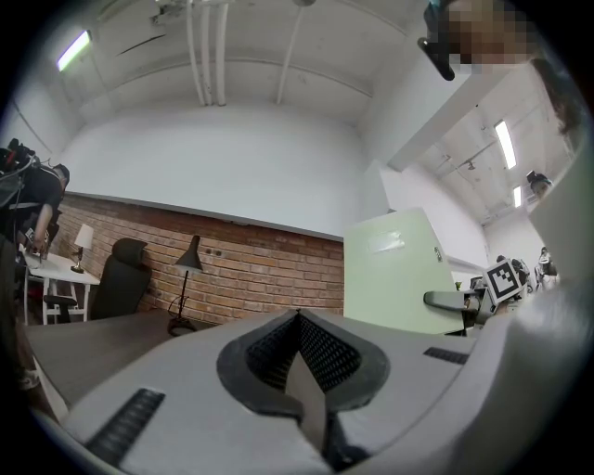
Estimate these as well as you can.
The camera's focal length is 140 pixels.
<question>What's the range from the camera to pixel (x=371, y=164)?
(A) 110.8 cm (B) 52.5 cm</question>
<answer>(A) 110.8 cm</answer>
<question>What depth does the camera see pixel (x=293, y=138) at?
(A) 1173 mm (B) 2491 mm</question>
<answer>(A) 1173 mm</answer>
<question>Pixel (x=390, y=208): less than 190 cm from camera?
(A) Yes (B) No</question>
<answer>(A) Yes</answer>
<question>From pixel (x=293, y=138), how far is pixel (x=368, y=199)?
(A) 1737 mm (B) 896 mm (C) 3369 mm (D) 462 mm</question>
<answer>(B) 896 mm</answer>
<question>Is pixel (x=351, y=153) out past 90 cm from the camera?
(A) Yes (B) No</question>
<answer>(A) Yes</answer>
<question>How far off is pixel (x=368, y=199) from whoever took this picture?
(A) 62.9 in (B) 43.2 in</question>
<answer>(B) 43.2 in</answer>
